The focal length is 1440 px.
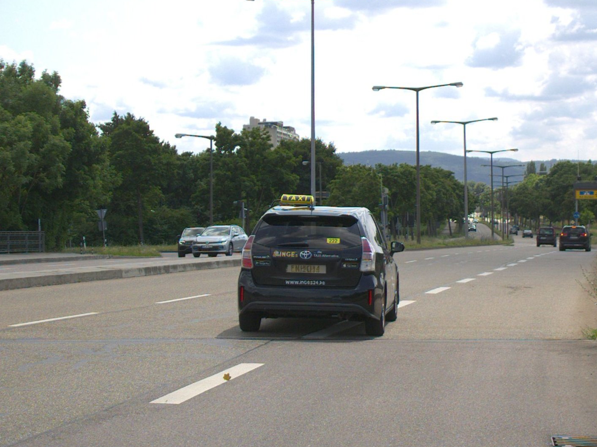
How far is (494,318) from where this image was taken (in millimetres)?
21113

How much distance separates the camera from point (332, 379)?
42.8ft

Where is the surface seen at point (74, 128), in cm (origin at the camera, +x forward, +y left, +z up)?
(7103, 1103, 469)

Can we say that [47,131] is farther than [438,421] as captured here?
Yes

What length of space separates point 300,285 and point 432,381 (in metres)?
3.45

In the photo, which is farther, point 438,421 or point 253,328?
point 253,328

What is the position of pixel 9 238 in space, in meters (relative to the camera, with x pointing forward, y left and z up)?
(66.09, 13.24, -0.66)

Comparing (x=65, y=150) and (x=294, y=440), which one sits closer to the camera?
(x=294, y=440)

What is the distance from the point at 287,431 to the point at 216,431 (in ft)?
1.66

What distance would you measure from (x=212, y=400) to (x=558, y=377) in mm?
3619

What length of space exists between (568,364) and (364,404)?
380cm

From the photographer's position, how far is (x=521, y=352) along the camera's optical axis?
1583 cm

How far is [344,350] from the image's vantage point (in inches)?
624

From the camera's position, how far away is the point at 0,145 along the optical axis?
64.7m

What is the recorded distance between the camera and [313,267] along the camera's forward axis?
1633 centimetres

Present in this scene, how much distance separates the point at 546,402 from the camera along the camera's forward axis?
11787mm

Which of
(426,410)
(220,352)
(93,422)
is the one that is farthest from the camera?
(220,352)

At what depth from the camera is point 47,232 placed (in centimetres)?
7357

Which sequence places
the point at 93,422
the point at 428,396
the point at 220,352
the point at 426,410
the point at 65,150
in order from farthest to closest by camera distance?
the point at 65,150 > the point at 220,352 > the point at 428,396 > the point at 426,410 > the point at 93,422

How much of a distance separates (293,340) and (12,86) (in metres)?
55.7

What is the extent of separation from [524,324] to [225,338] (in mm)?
5221

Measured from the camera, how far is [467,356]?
15210 millimetres

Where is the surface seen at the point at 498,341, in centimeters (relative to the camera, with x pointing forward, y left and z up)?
(1714, -236, -139)
